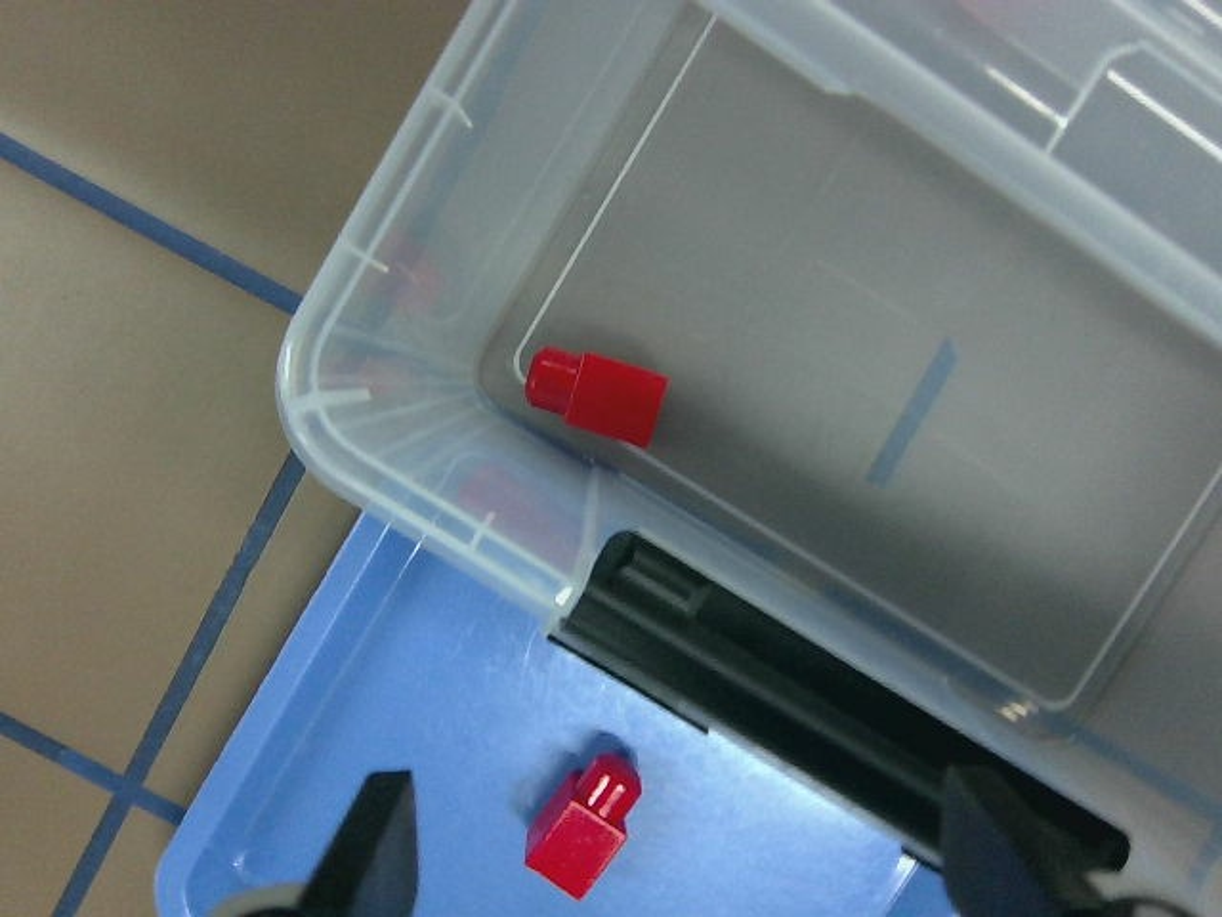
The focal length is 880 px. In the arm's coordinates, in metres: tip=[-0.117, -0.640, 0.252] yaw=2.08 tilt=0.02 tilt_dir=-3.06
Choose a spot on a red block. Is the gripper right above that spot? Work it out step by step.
Red block: at (579, 831)
Going straight down, the gripper lands at: (660, 648)
Offset right in the image ≈ -0.029 m
Offset up in the image ≈ -0.127 m
Image right, in the arm's axes = (cos(yaw), sin(yaw)) = (cos(2.08), sin(2.08)) = (-0.487, 0.873)
Image up, in the arm's axes = (-sin(yaw), cos(yaw)) = (-0.873, -0.487)
Move = offset right × image right + offset up × image up = -0.029 × (-0.487, 0.873) + (-0.127) × (-0.873, -0.487) = (0.125, 0.037) m
New position = tip + move = (-0.117, -0.640) + (0.125, 0.037) = (0.008, -0.603) m
Length of the move = √(0.125² + 0.037²) = 0.130 m
Lined up (within 0.02 m)? 0.130 ≥ 0.02, so no
